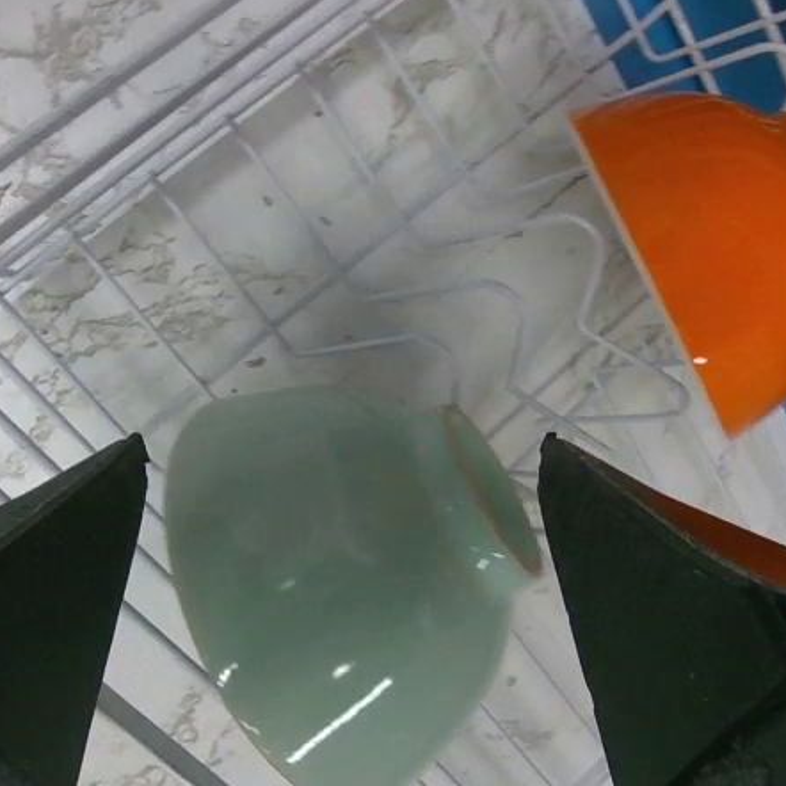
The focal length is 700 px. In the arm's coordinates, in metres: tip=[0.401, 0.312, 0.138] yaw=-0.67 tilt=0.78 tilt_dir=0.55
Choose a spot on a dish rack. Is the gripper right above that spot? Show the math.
Dish rack: at (345, 194)
Going straight down, the gripper lands at: (304, 427)
Gap right in the image ≈ 0.041 m
Gap up in the image ≈ 0.066 m
Image right, in the arm's axes = (cos(yaw), sin(yaw)) = (cos(-0.67), sin(-0.67)) = (0.784, -0.621)
Image up, in the arm's axes = (-sin(yaw), cos(yaw)) = (0.621, 0.784)
Move = gap right * image right + gap up * image up = 0.041 * (0.784, -0.621) + 0.066 * (0.621, 0.784) = (0.073, 0.026) m
New position = tip + move = (0.401, 0.312) + (0.073, 0.026) = (0.474, 0.338) m
Distance to move = sqrt(0.073^2 + 0.026^2) = 0.077 m
Lined up (within 0.02 m)? 0.077 >= 0.02, so no
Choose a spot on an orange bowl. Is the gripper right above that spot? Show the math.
Orange bowl: at (740, 217)
Going straight down, the gripper lands at: (304, 427)
Gap right in the image ≈ 0.109 m
Gap up in the image ≈ 0.052 m
Image right, in the arm's axes = (cos(yaw), sin(yaw)) = (cos(-0.67), sin(-0.67)) = (0.784, -0.621)
Image up, in the arm's axes = (-sin(yaw), cos(yaw)) = (0.621, 0.784)
Move = gap right * image right + gap up * image up = 0.109 * (0.784, -0.621) + 0.052 * (0.621, 0.784) = (0.118, -0.027) m
New position = tip + move = (0.401, 0.312) + (0.118, -0.027) = (0.519, 0.285) m
Distance to move = sqrt(0.118^2 + (-0.027)^2) = 0.121 m
Lined up (within 0.02 m)? 0.121 >= 0.02, so no
